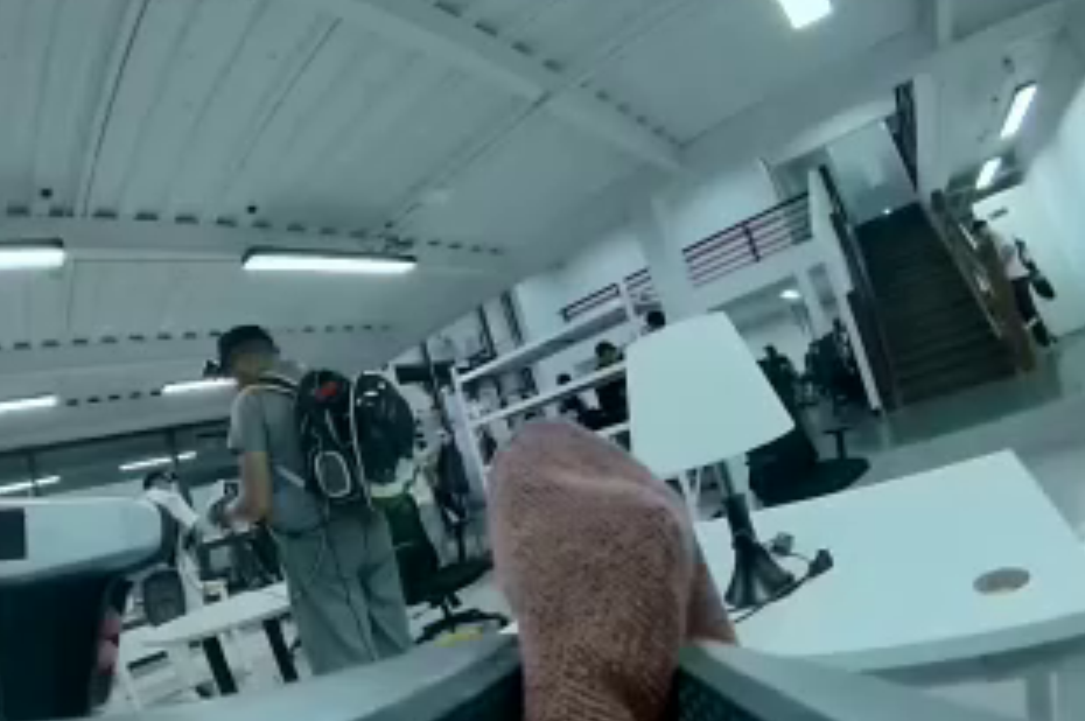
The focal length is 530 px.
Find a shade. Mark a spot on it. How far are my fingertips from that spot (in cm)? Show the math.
Where the fingertips would meet: at (565, 629), depth ≈ 10.7 cm
Shade: at (701, 397), depth ≈ 62.6 cm
Ahead = object depth - fingertip depth = 62.6 - 10.7 = 51.9 cm
Right of the fingertips ≈ 13.1 cm
Down from the fingertips ≈ -3.3 cm
Straight-line distance = sqrt(ahead^2 + right^2 + down^2) = sqrt(51.9^2 + 13.1^2 + (-3.3)^2) = 53.6 cm
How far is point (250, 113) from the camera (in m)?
2.149
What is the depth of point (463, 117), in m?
2.813
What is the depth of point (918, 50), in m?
2.874
